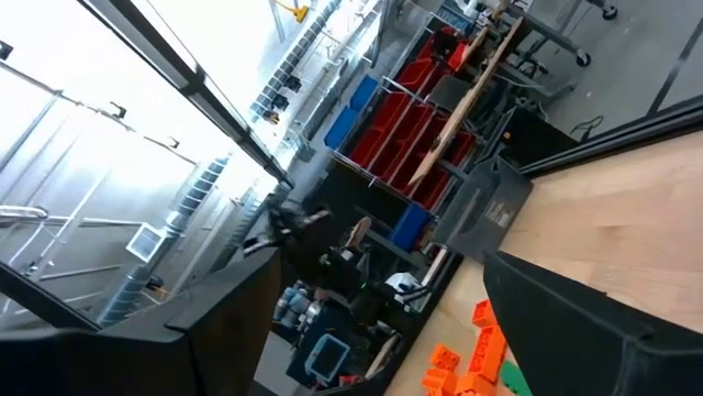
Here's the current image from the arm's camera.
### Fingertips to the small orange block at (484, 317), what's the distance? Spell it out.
Forty-four centimetres

